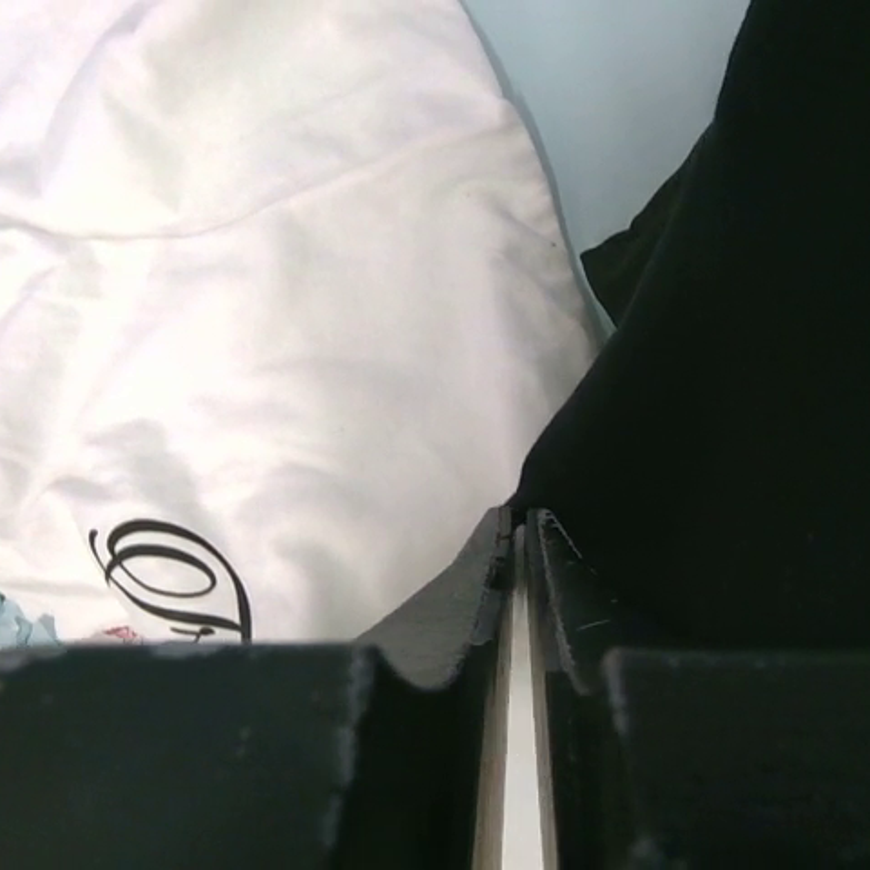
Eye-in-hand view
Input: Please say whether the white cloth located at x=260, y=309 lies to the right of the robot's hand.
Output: no
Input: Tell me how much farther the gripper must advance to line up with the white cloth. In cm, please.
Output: 12.0
